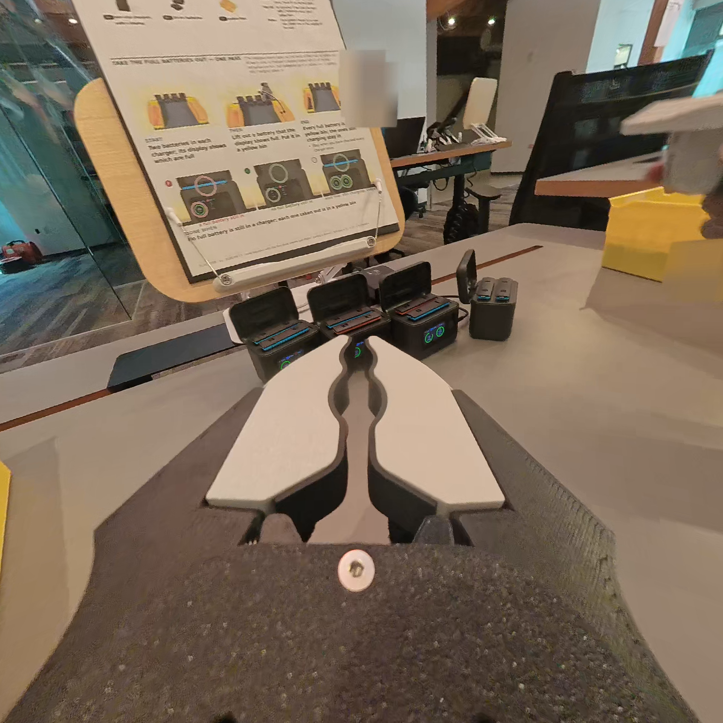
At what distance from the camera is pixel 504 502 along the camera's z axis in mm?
64

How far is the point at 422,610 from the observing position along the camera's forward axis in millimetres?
45

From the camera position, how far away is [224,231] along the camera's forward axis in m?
0.354

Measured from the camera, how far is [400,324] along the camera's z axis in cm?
33.7

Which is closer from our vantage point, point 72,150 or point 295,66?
point 295,66

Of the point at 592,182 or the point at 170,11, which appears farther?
the point at 592,182

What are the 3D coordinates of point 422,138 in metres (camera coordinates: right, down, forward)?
(0.426, -1.553, 2.112)

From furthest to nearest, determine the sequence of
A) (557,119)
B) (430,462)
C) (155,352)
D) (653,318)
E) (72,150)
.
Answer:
(72,150), (557,119), (155,352), (653,318), (430,462)

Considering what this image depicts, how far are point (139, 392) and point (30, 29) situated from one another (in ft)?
17.867

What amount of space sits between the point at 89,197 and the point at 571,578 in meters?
5.681

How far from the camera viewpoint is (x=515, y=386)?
29.8 cm

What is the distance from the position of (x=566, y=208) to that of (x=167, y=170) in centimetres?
101.8

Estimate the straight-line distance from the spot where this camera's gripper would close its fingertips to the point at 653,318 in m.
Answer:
0.417

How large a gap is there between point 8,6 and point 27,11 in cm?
15.0

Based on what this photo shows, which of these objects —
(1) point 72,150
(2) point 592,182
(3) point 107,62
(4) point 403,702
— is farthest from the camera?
(1) point 72,150

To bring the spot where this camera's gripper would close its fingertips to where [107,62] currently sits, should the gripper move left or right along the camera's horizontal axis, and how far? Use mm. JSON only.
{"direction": "left", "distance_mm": 257}

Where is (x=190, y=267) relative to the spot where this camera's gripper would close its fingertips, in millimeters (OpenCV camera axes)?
(-191, -96, 198)

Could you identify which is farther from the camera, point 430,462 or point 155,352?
point 155,352

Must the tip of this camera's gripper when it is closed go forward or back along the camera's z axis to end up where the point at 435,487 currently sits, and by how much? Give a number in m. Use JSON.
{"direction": "back", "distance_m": 0.077}

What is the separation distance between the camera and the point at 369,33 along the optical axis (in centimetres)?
372.9

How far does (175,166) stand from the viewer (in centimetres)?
33.4

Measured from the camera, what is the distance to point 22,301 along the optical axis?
324.0cm

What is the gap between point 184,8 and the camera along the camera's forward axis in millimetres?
331

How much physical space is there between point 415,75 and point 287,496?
5.712 m

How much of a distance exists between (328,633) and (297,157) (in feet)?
1.492

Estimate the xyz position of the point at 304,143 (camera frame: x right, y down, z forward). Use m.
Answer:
(-0.072, -0.275, 0.383)

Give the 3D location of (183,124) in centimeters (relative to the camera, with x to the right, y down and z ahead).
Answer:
(-19.6, -26.0, 33.4)
